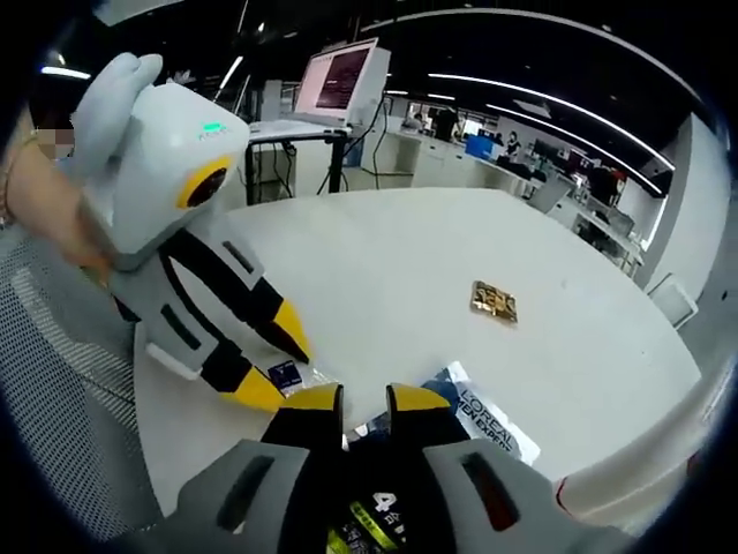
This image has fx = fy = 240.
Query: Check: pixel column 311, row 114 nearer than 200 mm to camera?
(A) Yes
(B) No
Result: (B) No
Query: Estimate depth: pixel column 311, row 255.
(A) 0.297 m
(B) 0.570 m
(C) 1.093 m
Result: (A) 0.297 m
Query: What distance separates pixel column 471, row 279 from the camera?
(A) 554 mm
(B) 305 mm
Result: (B) 305 mm
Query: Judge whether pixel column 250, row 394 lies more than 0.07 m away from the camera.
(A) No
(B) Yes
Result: (B) Yes
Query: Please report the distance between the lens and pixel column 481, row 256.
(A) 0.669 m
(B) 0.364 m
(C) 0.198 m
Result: (B) 0.364 m
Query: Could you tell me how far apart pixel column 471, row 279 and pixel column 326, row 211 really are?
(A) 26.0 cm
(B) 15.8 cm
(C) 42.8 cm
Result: (A) 26.0 cm
